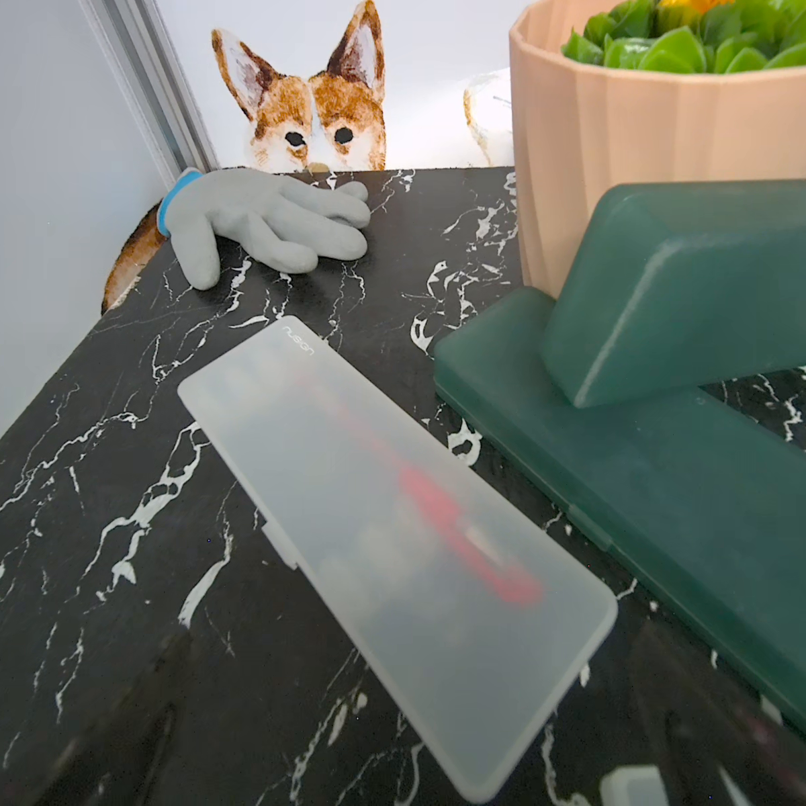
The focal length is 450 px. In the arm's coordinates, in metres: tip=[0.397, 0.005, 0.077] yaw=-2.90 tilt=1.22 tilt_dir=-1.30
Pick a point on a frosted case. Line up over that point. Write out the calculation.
Frosted case: at (395, 546)
Spot straight below the gripper: (431, 697)
Gap right in the image ~ -0.012 m
Gap up in the image ~ 0.043 m
Image right, in the arm's axes = (cos(yaw), sin(yaw)) = (cos(-2.90), sin(-2.90)) = (-0.971, -0.239)
Image up, in the arm's axes = (-sin(yaw), cos(yaw)) = (0.239, -0.971)
Move = gap right * image right + gap up * image up = -0.012 * (-0.971, -0.239) + 0.043 * (0.239, -0.971) = (0.022, -0.039) m
Target = tip + move = (0.397, 0.005) + (0.022, -0.039) = (0.419, -0.034) m
Length of the move = sqrt(0.022**2 + (-0.039)**2) = 0.045 m
Lined up already (within 0.02 m)? 0.045 >= 0.02, so no
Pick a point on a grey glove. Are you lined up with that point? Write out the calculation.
Grey glove: at (271, 224)
Spot straight below the gripper: (431, 697)
Gap right in the image ~ -0.104 m
Gap up in the image ~ 0.263 m
Image right, in the arm's axes = (cos(yaw), sin(yaw)) = (cos(-2.90), sin(-2.90)) = (-0.971, -0.239)
Image up, in the arm's axes = (-sin(yaw), cos(yaw)) = (0.239, -0.971)
Move = gap right * image right + gap up * image up = -0.104 * (-0.971, -0.239) + 0.263 * (0.239, -0.971) = (0.164, -0.231) m
Target = tip + move = (0.397, 0.005) + (0.164, -0.231) = (0.561, -0.226) m
Length of the move = sqrt(0.164**2 + (-0.231)**2) = 0.283 m
Lined up (within 0.02 m)? 0.283 >= 0.02, so no
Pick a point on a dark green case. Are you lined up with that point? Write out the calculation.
Dark green case: at (766, 560)
Spot straight below the gripper: (431, 697)
Gap right in the image ~ 0.104 m
Gap up in the image ~ 0.030 m
Image right, in the arm's axes = (cos(yaw), sin(yaw)) = (cos(-2.90), sin(-2.90)) = (-0.971, -0.239)
Image up, in the arm's axes = (-sin(yaw), cos(yaw)) = (0.239, -0.971)
Move = gap right * image right + gap up * image up = 0.104 * (-0.971, -0.239) + 0.030 * (0.239, -0.971) = (-0.094, -0.054) m
Target = tip + move = (0.397, 0.005) + (-0.094, -0.054) = (0.303, -0.049) m
Length of the move = sqrt((-0.094)**2 + (-0.054)**2) = 0.108 m
Lined up (within 0.02 m)? 0.108 >= 0.02, so no
